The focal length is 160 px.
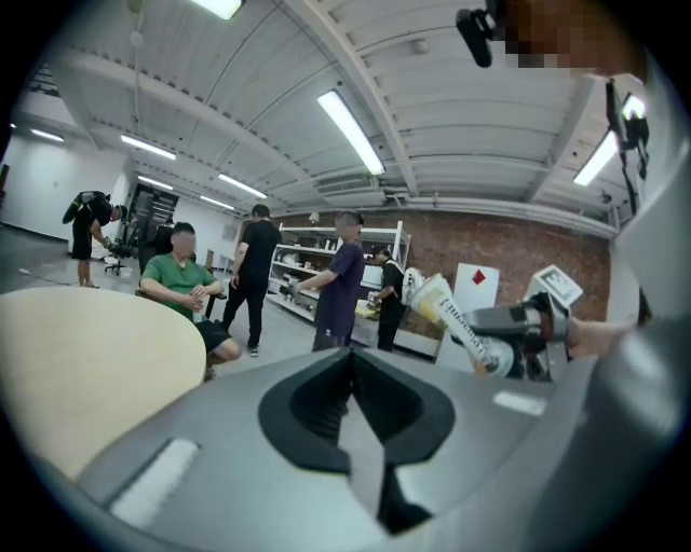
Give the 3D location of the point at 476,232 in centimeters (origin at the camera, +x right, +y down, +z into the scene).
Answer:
(196.5, -60.0, 203.4)

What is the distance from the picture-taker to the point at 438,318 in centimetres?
14.3

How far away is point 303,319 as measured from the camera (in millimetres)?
2953

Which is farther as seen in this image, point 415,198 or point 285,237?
point 285,237

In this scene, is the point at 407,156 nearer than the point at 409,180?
Yes

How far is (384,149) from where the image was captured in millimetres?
1783

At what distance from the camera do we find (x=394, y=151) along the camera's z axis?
155.5cm

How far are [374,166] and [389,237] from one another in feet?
3.54

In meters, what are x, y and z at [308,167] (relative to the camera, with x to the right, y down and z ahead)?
(-0.679, -1.831, 2.507)

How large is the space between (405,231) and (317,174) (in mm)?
1888

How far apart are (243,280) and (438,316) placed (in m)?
1.62

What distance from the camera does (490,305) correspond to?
1417 mm

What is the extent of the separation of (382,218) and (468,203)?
1467mm

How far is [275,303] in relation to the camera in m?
3.52

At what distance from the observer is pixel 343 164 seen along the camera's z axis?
7.491 feet

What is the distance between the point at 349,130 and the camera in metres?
1.23

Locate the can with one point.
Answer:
[463, 322]
